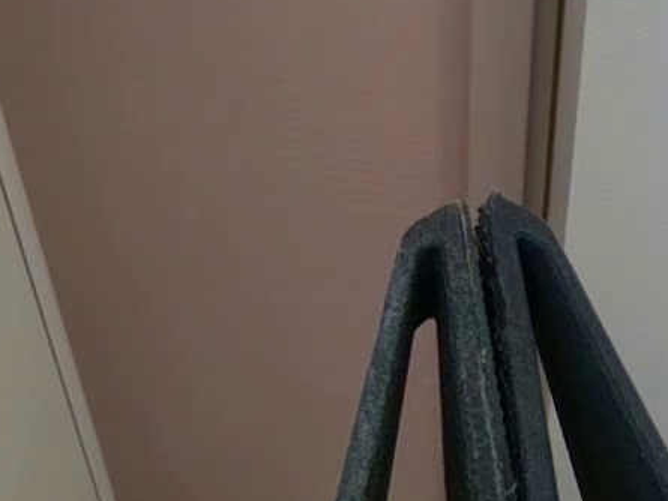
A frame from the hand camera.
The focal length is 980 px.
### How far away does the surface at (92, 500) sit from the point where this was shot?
The depth is 577 millimeters.

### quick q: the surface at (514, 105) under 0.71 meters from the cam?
Yes.

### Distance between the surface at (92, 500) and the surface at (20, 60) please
roughly 256 millimeters

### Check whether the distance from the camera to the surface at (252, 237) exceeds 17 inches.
Yes.

